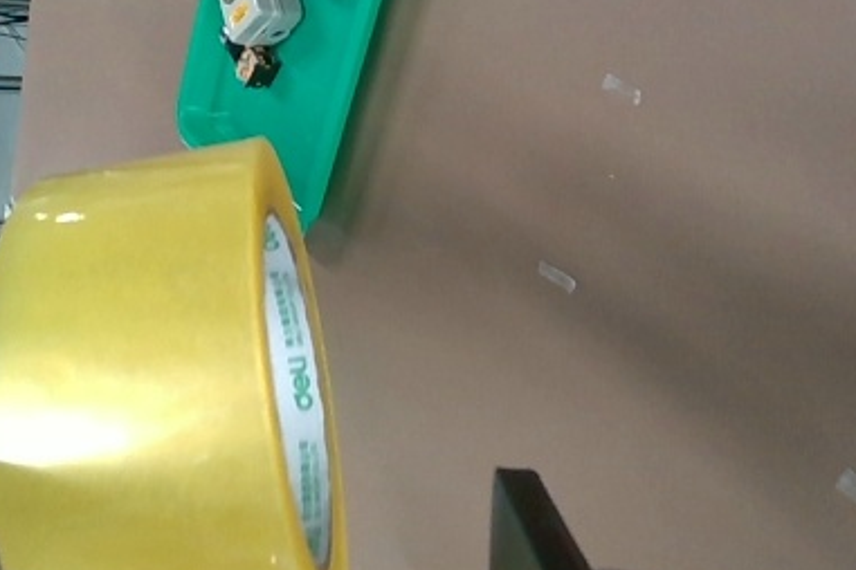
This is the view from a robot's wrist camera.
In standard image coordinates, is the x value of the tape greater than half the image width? no
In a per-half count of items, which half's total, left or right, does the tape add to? left
